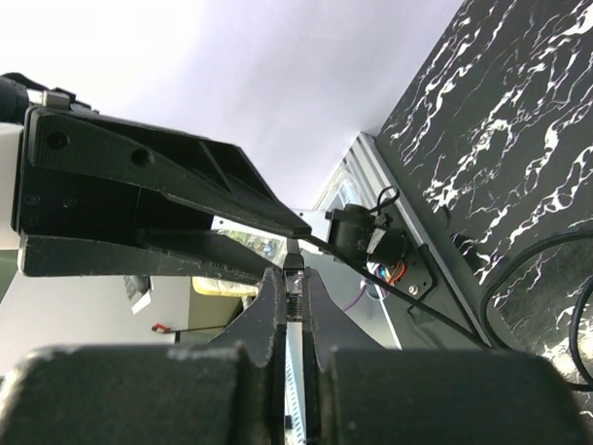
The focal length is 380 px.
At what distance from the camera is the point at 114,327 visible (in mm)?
2162

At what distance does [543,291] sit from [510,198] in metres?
0.12

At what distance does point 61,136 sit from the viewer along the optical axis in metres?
0.15

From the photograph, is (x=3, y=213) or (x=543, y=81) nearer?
(x=3, y=213)

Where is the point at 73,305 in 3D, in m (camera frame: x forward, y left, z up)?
(2.114, 1.244, -0.463)

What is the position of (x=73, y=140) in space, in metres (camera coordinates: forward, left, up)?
(0.155, 0.091, 0.034)

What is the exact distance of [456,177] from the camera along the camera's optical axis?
55.5 cm

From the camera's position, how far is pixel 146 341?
2.21 meters

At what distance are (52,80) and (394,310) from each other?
0.70 m

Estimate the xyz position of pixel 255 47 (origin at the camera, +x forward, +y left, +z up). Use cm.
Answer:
(67.5, 7.3, 31.2)

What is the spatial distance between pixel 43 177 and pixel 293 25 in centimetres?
60.2

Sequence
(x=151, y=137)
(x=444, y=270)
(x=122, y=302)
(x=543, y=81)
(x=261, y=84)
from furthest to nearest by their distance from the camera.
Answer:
(x=122, y=302) > (x=261, y=84) > (x=444, y=270) > (x=543, y=81) > (x=151, y=137)

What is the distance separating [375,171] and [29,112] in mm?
641

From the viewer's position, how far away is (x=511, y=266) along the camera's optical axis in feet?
1.44

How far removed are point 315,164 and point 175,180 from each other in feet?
2.35

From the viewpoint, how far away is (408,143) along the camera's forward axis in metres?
0.67

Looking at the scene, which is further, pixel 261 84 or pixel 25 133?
pixel 261 84

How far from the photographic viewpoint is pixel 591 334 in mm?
357

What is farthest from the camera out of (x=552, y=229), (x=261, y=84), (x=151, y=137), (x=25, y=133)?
(x=261, y=84)

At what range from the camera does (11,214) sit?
16.4 centimetres

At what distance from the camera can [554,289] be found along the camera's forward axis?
395 mm

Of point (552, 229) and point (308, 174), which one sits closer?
point (552, 229)

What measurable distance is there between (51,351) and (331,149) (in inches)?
32.92
